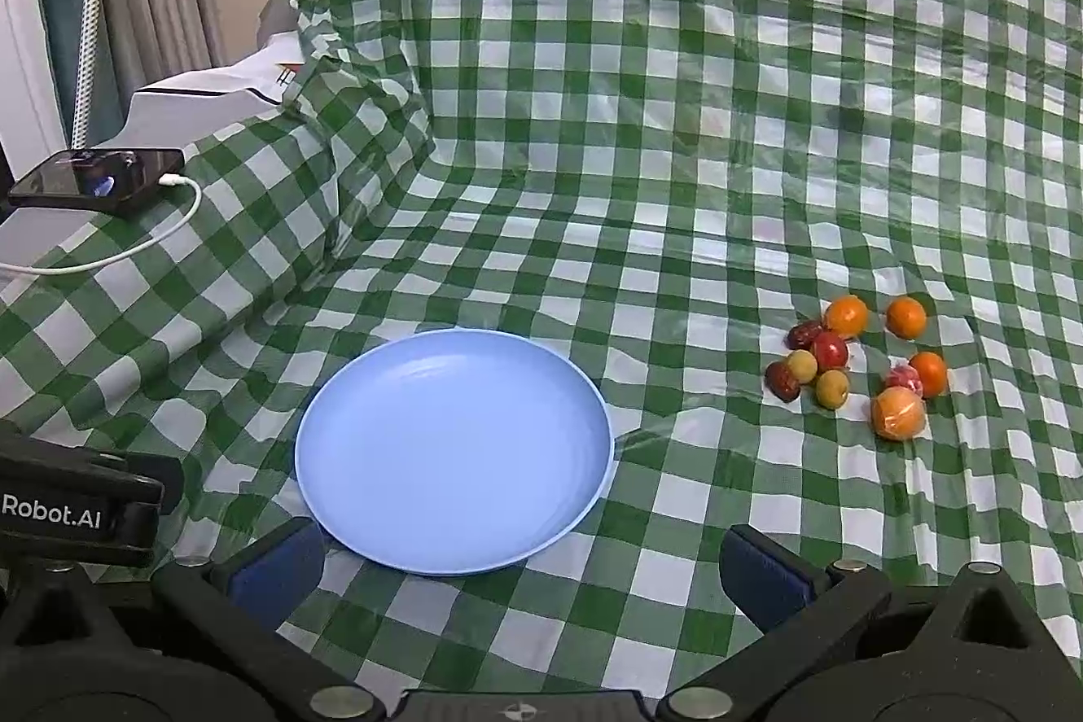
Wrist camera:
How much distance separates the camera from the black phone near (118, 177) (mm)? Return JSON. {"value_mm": 355}
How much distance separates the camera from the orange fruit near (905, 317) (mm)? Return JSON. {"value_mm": 446}
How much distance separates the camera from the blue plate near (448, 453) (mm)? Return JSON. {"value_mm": 384}
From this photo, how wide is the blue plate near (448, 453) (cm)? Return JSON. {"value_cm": 19.5}
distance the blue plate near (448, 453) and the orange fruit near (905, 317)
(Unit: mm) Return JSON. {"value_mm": 392}
